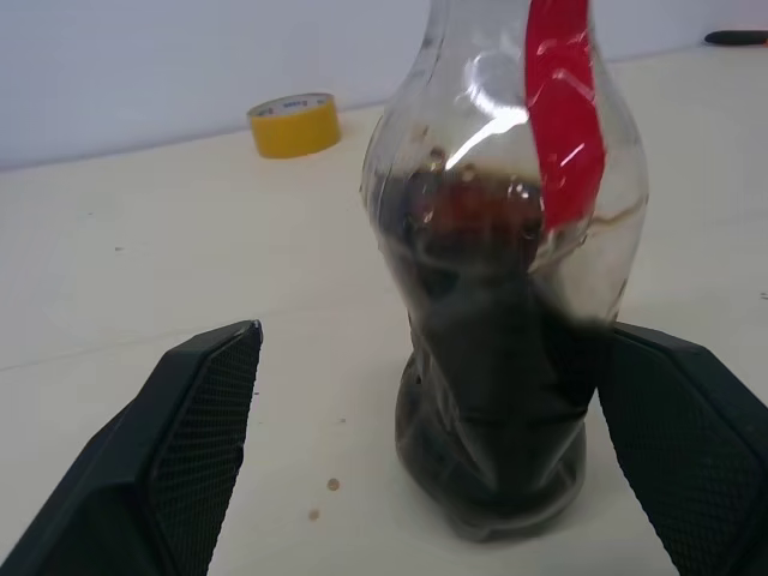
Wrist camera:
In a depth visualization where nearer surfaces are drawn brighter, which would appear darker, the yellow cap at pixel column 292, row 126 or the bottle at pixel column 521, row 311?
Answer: the yellow cap
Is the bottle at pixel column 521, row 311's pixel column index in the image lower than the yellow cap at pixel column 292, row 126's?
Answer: no
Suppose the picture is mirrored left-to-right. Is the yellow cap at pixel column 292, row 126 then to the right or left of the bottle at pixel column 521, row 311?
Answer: right
